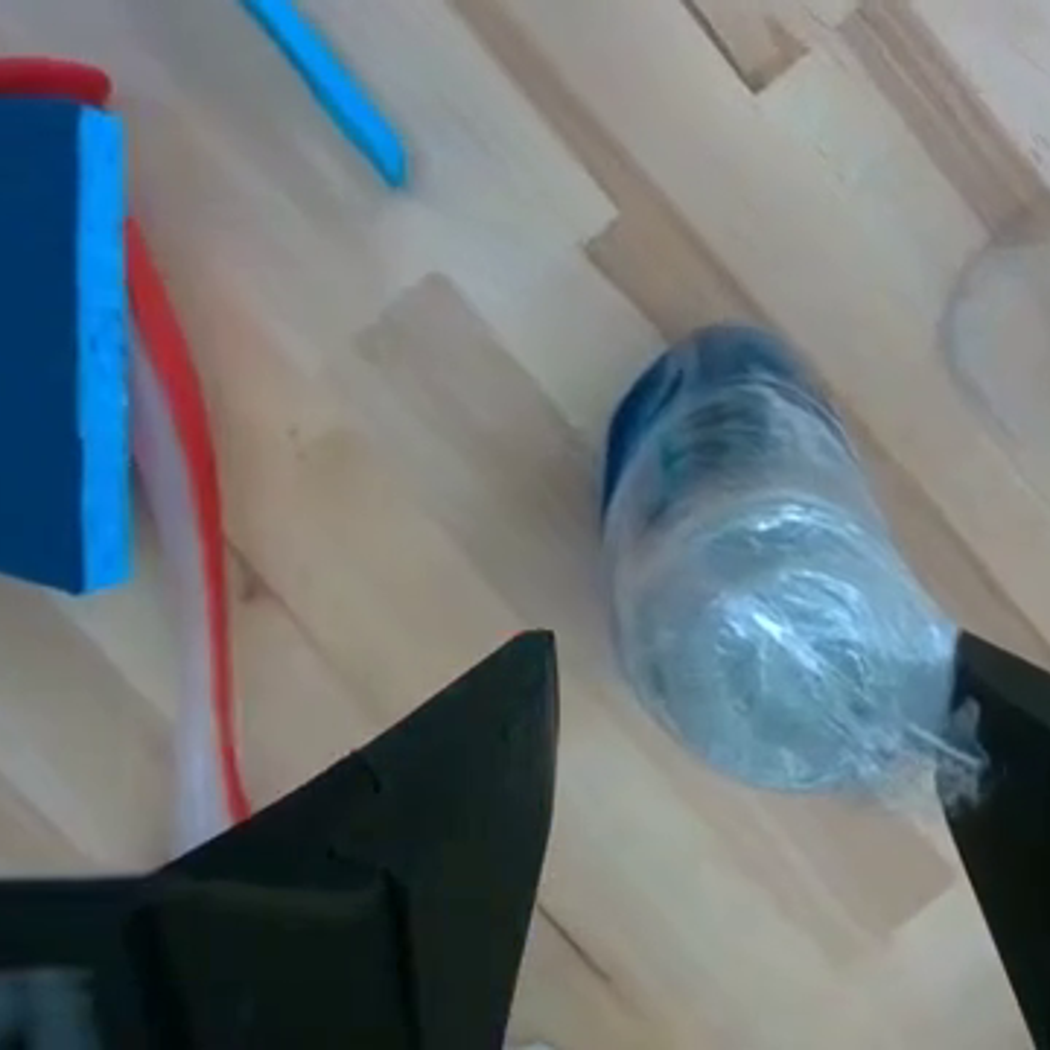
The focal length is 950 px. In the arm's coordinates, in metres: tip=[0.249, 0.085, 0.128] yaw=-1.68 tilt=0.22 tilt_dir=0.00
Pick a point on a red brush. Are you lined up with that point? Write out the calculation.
Red brush: pixel (182, 584)
Where the gripper would land: (763, 686)
Offset right in the picture ≈ -0.140 m
Offset up in the picture ≈ -0.016 m, after correcting for the viewing angle (in raw pixels, the point is above the landing spot)
Picture right, in the arm's axes = (cos(yaw), sin(yaw)) = (cos(-1.68), sin(-1.68)) = (-0.109, -0.994)
Picture up, in the arm's axes = (-sin(yaw), cos(yaw)) = (0.994, -0.109)
Move = offset right × picture right + offset up × picture up = -0.140 × (-0.109, -0.994) + (-0.016) × (0.994, -0.109) = (-0.001, 0.141) m
Goal = tip + move = (0.249, 0.085) + (-0.001, 0.141) = (0.248, 0.226) m
Length of the move = √((-0.001)² + 0.141²) = 0.141 m
Lined up (within 0.02 m)? 0.141 ≥ 0.02, so no
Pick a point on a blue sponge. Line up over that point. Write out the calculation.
Blue sponge: pixel (13, 333)
Where the gripper would land: (763, 686)
Offset right in the picture ≈ -0.158 m
Offset up in the picture ≈ 0.046 m
Picture right, in the arm's axes = (cos(yaw), sin(yaw)) = (cos(-1.68), sin(-1.68)) = (-0.109, -0.994)
Picture up, in the arm's axes = (-sin(yaw), cos(yaw)) = (0.994, -0.109)
Move = offset right × picture right + offset up × picture up = -0.158 × (-0.109, -0.994) + 0.046 × (0.994, -0.109) = (0.063, 0.152) m
Goal = tip + move = (0.249, 0.085) + (0.063, 0.152) = (0.312, 0.237) m
Length of the move = √(0.063² + 0.152²) = 0.165 m
Lined up already (within 0.02 m)? 0.165 ≥ 0.02, so no
